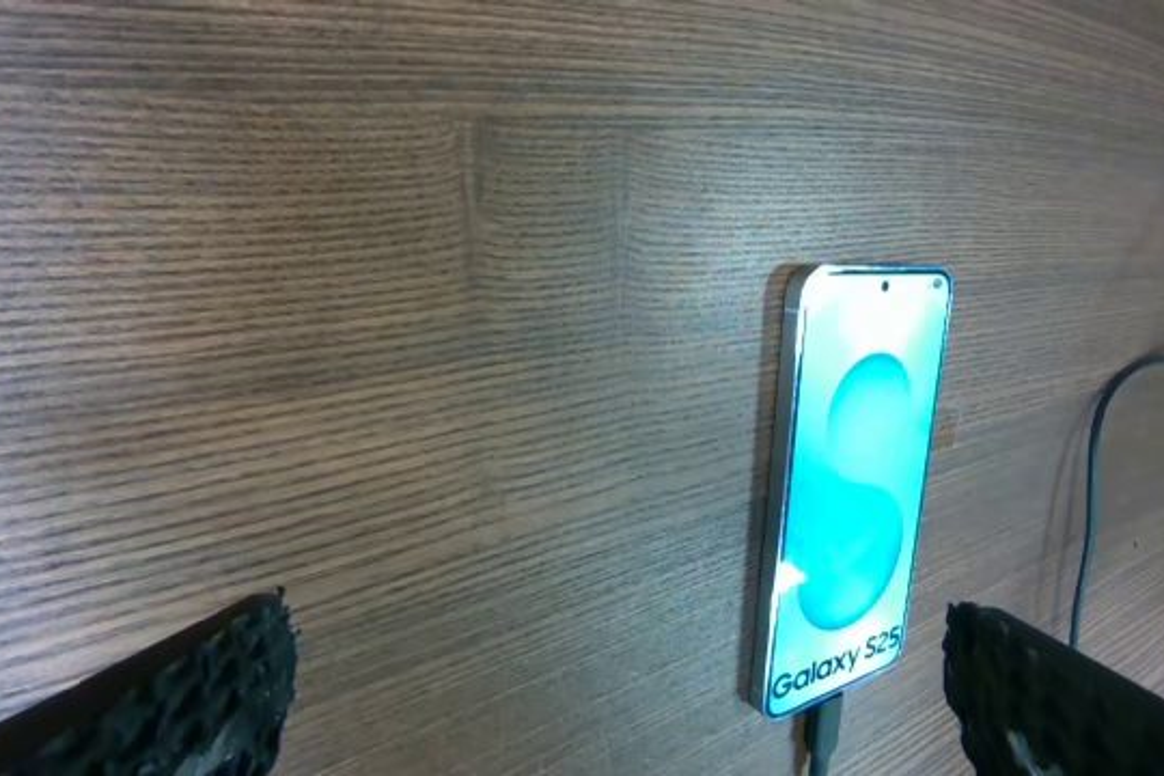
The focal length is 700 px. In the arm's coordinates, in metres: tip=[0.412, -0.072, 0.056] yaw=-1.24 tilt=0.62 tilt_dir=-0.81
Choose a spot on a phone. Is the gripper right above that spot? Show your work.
Phone: at (863, 337)
Where the gripper would land: (452, 486)
Offset right in the picture ≈ 0.122 m
Offset up in the picture ≈ 0.026 m
Picture right, in the arm's axes = (cos(yaw), sin(yaw)) = (cos(-1.24), sin(-1.24)) = (0.325, -0.946)
Picture up, in the arm's axes = (-sin(yaw), cos(yaw)) = (0.946, 0.325)
Move = offset right × picture right + offset up × picture up = 0.122 × (0.325, -0.946) + 0.026 × (0.946, 0.325) = (0.064, -0.107) m
Target = tip + move = (0.412, -0.072) + (0.064, -0.107) = (0.476, -0.179) m
Length of the move = √(0.064² + (-0.107)²) = 0.125 m
Lined up (within 0.02 m)? 0.125 ≥ 0.02, so no
